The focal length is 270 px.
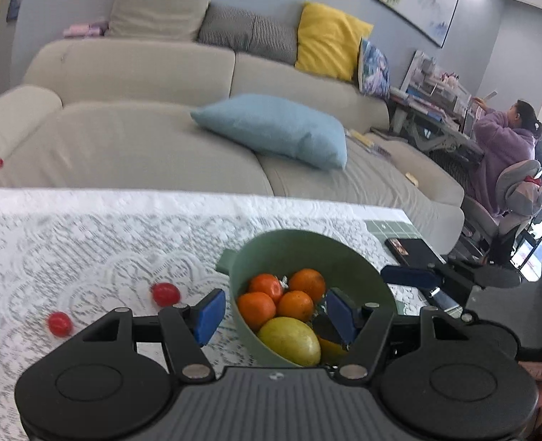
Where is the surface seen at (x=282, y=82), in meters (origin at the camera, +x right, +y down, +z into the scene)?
(0.051, -0.655, 1.149)

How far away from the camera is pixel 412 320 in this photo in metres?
0.084

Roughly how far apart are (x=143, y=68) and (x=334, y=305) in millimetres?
1163

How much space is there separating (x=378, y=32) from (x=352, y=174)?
3.870 ft

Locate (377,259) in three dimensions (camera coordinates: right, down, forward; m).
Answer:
(0.210, 0.076, 0.493)

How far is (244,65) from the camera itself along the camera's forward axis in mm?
1069

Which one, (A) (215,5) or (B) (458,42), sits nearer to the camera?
(A) (215,5)

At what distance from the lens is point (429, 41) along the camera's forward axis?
133.6 centimetres

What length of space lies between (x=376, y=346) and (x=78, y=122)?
87.2 centimetres

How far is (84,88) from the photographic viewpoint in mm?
809

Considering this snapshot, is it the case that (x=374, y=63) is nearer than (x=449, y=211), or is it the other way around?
(x=449, y=211)

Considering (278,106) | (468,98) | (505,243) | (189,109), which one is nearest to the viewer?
(278,106)

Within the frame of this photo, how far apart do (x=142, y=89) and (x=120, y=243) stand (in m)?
0.871

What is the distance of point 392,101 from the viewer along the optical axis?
1463mm

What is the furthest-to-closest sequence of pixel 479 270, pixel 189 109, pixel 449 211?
pixel 449 211 > pixel 189 109 > pixel 479 270

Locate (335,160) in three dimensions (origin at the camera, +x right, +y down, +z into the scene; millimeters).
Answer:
(174, -163, 698)

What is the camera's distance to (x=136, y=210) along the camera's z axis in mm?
409

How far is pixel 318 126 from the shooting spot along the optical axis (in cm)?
72.6

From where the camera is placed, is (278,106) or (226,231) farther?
(278,106)

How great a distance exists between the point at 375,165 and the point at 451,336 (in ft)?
3.204

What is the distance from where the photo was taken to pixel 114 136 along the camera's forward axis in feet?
1.904

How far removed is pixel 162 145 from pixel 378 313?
64.1 centimetres

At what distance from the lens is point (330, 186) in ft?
2.344
